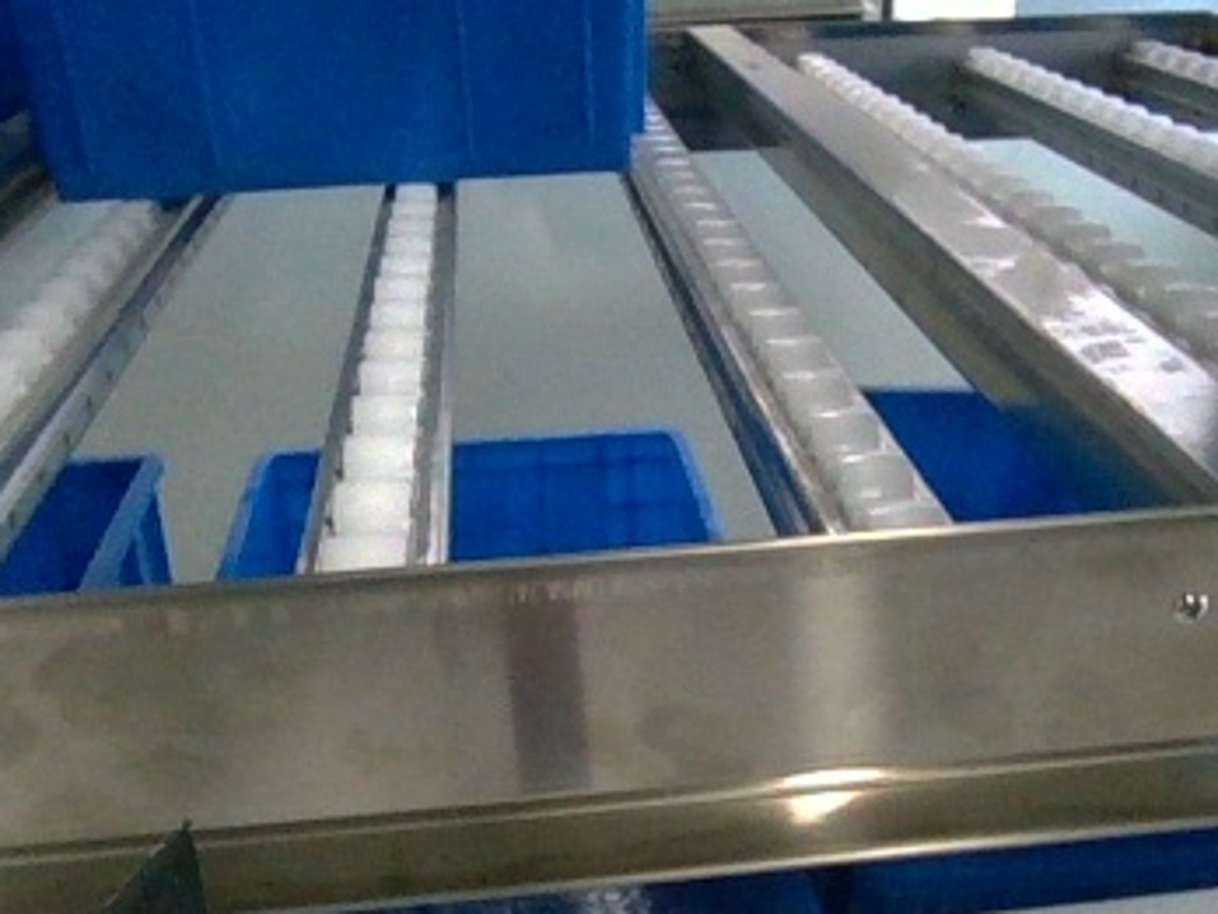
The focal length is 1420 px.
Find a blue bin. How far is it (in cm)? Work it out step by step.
Location: (271, 36)
Edge pixels: (20, 24), (643, 5)
Size in pixels = sqrt((643 - 20)^2 + (24 - 5)^2) = 623 px
Real size ≈ 30.9 cm
Depth = focal length * real size / size in pixels = 1420 * 30.9 / 623 = 70.4 cm
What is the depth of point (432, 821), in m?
0.341
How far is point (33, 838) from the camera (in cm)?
32.6
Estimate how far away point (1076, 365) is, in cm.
43.1
